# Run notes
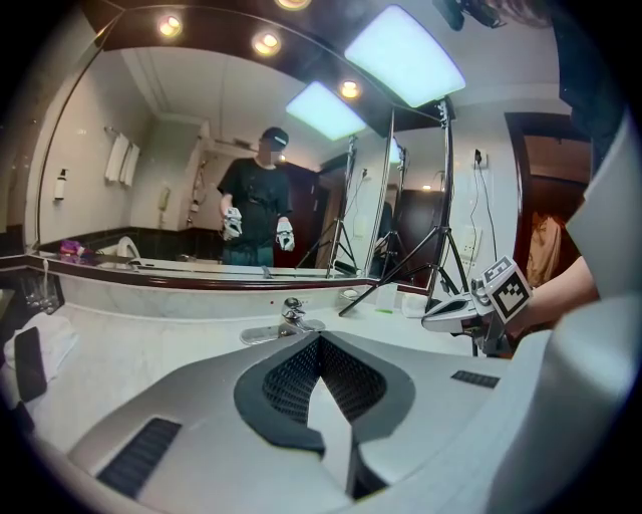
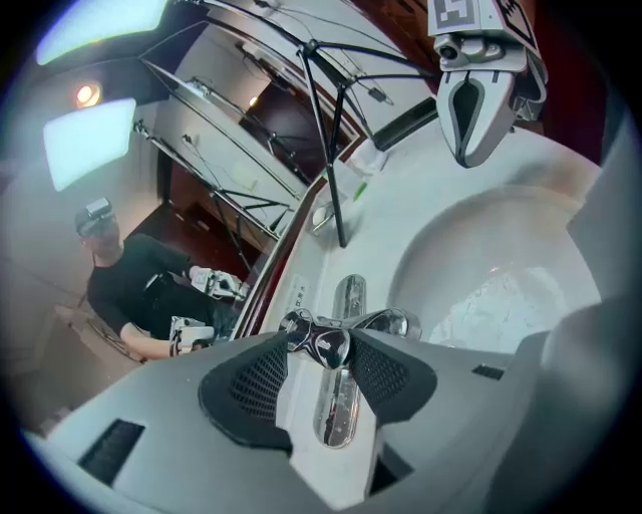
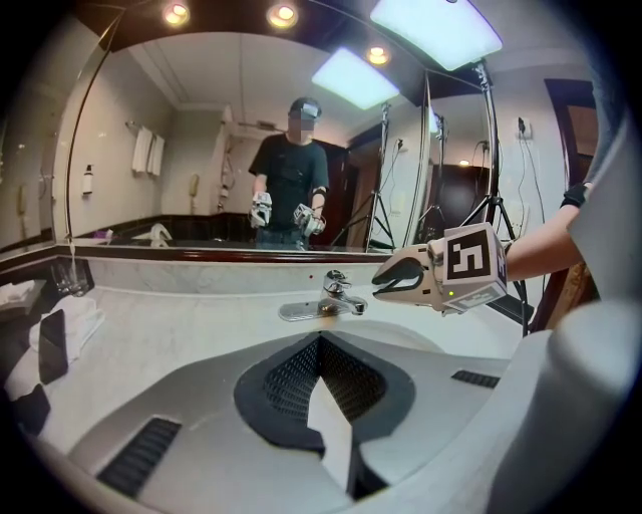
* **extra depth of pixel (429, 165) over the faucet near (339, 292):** 15 inches
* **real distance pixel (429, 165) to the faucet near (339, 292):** 39 inches
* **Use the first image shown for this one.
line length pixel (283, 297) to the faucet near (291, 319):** 5 inches
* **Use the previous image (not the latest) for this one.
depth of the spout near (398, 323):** 4 inches
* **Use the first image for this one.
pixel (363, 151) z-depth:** 43 inches
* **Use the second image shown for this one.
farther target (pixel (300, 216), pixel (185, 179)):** Pixel (185, 179)
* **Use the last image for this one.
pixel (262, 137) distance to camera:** 65 inches
